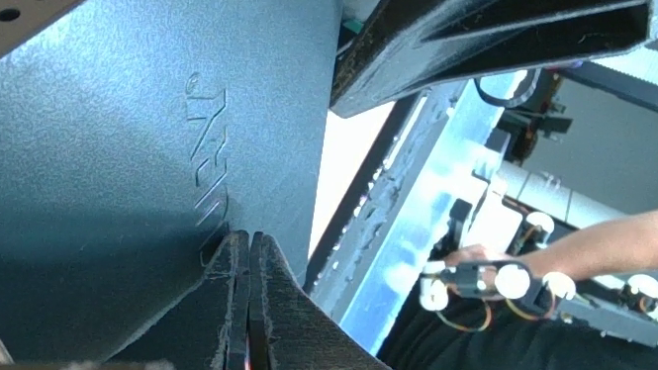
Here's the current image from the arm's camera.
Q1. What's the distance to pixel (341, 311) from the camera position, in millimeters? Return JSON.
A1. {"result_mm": 454}

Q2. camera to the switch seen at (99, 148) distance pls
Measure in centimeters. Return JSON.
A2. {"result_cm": 8.8}

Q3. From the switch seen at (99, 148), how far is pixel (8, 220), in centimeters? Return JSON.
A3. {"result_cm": 1.6}

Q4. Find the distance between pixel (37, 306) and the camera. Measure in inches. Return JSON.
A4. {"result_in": 3.6}

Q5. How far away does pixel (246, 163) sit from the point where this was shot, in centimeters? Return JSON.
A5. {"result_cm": 13.6}

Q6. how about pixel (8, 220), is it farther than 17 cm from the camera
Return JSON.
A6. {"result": false}

